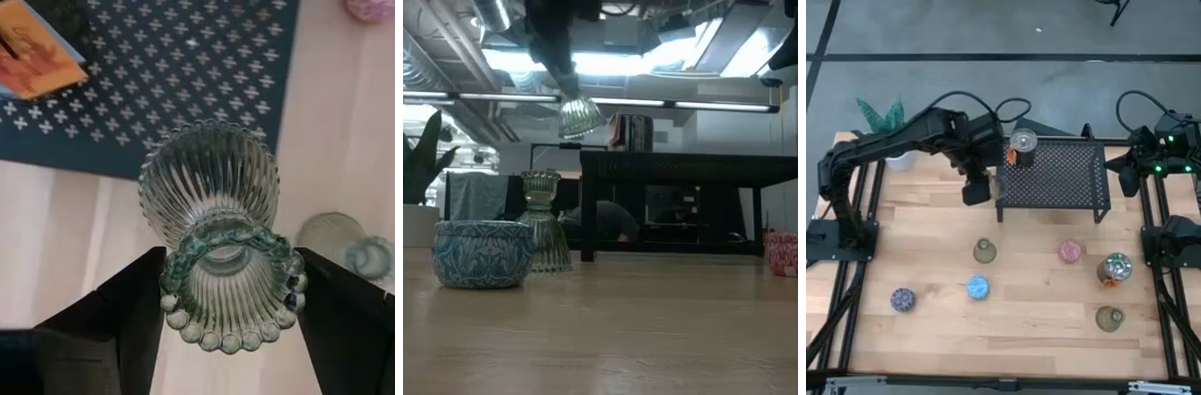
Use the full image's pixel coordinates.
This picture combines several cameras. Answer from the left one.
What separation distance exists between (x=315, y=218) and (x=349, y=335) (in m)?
0.29

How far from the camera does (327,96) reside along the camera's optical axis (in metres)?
0.35

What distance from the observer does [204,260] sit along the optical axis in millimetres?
104

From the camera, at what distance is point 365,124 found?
348 millimetres

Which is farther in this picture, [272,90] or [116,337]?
[272,90]

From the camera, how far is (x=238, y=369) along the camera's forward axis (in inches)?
13.63

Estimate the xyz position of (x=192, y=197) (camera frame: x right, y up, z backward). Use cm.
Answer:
(-0.2, 0.0, -12.8)

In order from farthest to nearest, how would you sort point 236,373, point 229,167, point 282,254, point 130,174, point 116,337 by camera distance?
1. point 236,373
2. point 130,174
3. point 229,167
4. point 282,254
5. point 116,337

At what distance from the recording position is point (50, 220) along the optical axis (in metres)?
0.35

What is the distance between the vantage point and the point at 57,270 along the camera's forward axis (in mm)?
349

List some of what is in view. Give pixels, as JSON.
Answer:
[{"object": "olive-green ribbed glass holder", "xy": [214, 192]}]

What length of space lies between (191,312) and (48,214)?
0.29 m

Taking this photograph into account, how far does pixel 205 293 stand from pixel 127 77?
15.9cm

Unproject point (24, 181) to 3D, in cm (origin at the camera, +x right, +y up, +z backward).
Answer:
(-17.2, 1.6, -35.0)

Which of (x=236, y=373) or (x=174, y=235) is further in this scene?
(x=236, y=373)

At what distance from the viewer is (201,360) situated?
0.35 meters

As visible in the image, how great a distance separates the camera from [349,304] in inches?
2.80

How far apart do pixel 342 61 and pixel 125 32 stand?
0.760ft
